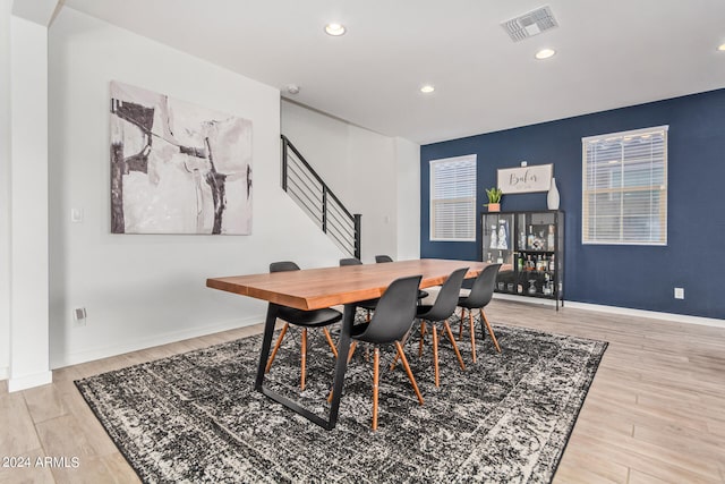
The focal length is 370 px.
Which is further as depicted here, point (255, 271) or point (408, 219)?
point (408, 219)

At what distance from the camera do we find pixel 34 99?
2490 millimetres

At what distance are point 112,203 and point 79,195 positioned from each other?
0.22m

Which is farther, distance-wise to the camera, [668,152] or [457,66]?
[668,152]

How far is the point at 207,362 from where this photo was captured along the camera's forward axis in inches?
115

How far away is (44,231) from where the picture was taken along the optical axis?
2535mm

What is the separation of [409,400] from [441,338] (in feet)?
4.82

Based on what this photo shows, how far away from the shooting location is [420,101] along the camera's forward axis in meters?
4.67

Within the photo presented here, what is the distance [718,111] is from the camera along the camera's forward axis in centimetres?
425

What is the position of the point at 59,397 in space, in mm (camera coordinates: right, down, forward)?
(-1920, 984, 2340)

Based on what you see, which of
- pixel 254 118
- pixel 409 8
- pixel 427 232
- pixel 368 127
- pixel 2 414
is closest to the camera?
pixel 2 414

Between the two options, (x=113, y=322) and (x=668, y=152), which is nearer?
(x=113, y=322)

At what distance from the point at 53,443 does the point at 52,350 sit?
51.2 inches

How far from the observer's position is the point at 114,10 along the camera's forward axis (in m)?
2.83

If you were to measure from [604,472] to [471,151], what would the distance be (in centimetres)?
539

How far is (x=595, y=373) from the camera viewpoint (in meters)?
2.77

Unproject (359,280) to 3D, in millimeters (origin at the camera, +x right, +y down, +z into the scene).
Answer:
(-18, 245, 2348)

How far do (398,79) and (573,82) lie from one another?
191cm

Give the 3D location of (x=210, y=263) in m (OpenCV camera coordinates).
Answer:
(-1.55, 0.22, 3.76)

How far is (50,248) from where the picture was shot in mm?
2777

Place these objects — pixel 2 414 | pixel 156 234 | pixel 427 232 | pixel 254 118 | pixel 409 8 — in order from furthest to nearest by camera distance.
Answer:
pixel 427 232
pixel 254 118
pixel 156 234
pixel 409 8
pixel 2 414

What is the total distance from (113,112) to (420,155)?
5107 mm

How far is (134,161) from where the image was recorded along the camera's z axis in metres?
3.16
